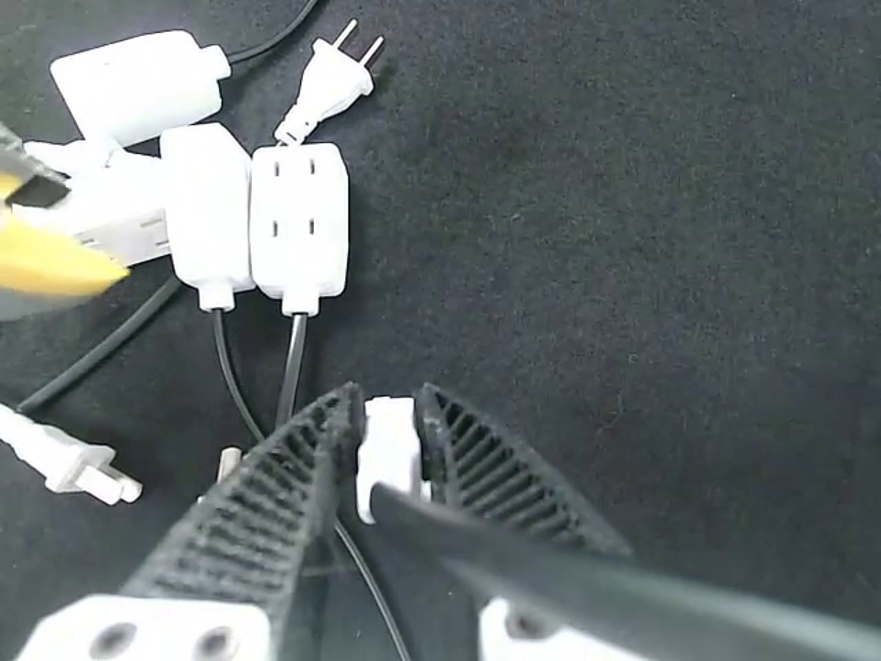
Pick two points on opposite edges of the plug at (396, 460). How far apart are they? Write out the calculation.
Actual size: about 1.2 cm
Opposite edges: (358, 460), (420, 460)
Size in pixels = 420 - 358 = 62 px
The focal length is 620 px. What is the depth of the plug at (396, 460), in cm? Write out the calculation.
Distance from the camera = focal length * actual size / size in pixels = 620 * 1.2 / 62 = 12.0 cm
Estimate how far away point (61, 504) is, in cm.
19.8
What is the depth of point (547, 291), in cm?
21.1
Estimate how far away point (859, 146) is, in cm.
22.1
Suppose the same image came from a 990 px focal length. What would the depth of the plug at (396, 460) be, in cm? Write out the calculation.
Distance from the camera = focal length * actual size / size in pixels = 990 * 1.2 / 62 = 19.2 cm
